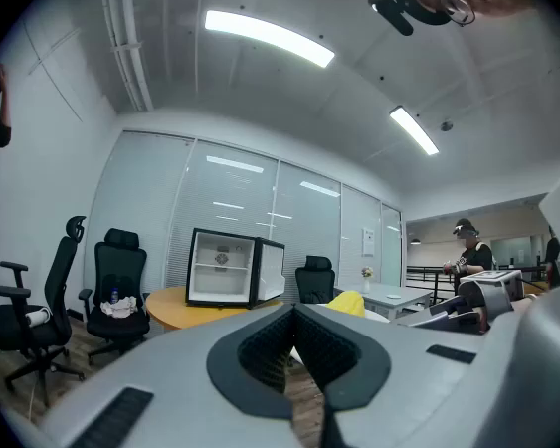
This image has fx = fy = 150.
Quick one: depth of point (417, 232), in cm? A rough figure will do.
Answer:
325
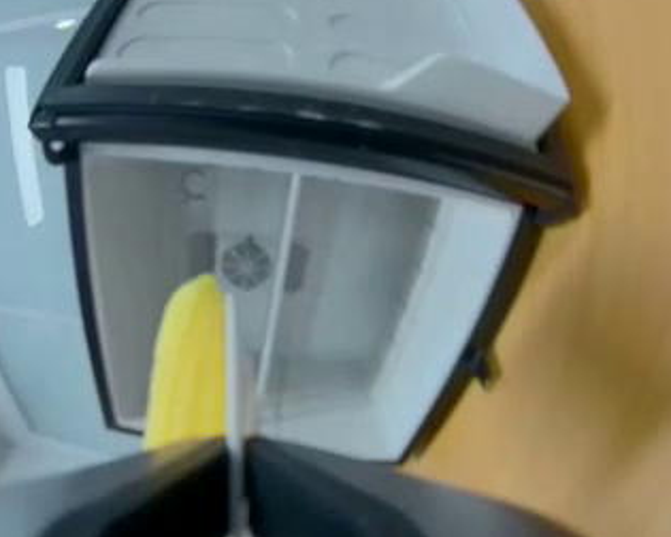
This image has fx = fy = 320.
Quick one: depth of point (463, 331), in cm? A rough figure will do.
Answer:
36
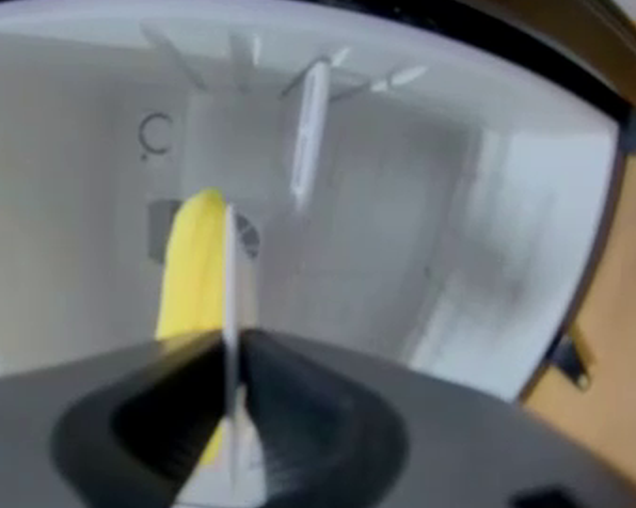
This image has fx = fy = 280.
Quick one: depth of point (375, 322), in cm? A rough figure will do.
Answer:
42
